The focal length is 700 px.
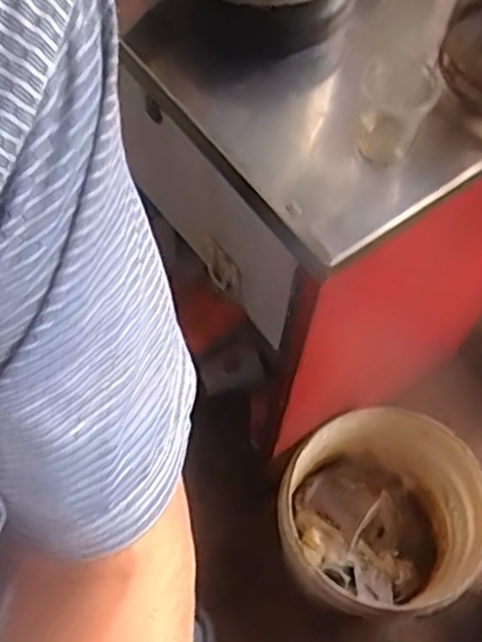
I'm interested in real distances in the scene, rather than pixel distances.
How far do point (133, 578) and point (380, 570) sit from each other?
831 millimetres

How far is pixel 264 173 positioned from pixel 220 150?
0.038 metres

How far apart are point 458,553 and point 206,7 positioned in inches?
29.28

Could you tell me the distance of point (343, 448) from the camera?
1027 mm

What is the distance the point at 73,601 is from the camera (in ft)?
0.896

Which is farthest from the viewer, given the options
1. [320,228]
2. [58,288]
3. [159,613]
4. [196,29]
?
[196,29]

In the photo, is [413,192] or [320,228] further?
[413,192]

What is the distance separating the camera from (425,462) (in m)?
0.967

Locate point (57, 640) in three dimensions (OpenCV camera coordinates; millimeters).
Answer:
(-75, 130, 270)

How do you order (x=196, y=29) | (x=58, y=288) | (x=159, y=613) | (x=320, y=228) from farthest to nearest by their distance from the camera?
(x=196, y=29), (x=320, y=228), (x=159, y=613), (x=58, y=288)

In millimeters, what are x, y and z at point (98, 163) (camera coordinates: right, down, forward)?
(-44, -47, 226)

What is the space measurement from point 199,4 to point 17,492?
0.409 m

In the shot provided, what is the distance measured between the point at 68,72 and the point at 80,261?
0.178 ft

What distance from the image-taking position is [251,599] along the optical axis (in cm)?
106.0

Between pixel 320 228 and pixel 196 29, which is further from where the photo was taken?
pixel 196 29

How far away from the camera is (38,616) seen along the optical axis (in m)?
0.279

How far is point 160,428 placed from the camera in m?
0.282

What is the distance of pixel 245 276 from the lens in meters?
0.636

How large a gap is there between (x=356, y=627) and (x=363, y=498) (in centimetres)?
19.8

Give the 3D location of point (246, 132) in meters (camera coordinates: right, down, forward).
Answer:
(0.004, -0.135, 0.537)

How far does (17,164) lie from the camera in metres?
0.205

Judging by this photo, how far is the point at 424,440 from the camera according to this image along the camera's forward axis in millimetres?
954

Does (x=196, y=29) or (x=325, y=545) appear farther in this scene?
(x=325, y=545)
